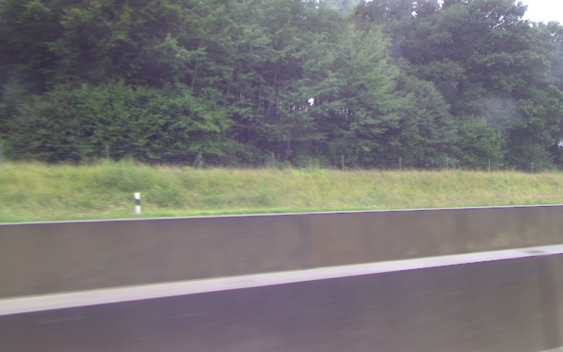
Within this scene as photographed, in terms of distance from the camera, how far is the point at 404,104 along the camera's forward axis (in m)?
49.6

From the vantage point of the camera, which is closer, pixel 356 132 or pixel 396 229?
pixel 396 229

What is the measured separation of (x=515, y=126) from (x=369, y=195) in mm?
39359

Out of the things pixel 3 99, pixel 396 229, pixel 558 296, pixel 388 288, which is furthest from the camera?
pixel 3 99

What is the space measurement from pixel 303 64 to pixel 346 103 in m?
6.41

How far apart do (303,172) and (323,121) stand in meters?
17.2

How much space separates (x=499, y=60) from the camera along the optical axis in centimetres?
5976

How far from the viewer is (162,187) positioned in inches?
985

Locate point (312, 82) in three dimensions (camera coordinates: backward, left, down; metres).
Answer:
(-44.39, -2.71, -7.79)

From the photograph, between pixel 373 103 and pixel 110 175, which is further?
pixel 373 103

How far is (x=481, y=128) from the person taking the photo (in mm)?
57159

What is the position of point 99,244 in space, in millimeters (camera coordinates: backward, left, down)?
(-4847, 1686, 606)

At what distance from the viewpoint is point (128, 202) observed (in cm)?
2054

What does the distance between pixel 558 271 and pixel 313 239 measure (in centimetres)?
290

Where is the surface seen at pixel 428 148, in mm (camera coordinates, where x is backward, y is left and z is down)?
(-52815, -15174, -2739)

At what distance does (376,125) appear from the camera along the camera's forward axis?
46.9 meters

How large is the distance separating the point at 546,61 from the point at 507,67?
16.1 ft

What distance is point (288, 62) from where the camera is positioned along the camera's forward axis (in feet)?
152

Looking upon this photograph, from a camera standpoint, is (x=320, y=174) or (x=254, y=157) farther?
(x=254, y=157)

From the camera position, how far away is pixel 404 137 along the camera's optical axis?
4906cm

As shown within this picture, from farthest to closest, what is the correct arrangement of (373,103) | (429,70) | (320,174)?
1. (429,70)
2. (373,103)
3. (320,174)

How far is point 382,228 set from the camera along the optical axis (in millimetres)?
6588

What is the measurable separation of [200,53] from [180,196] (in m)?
20.4
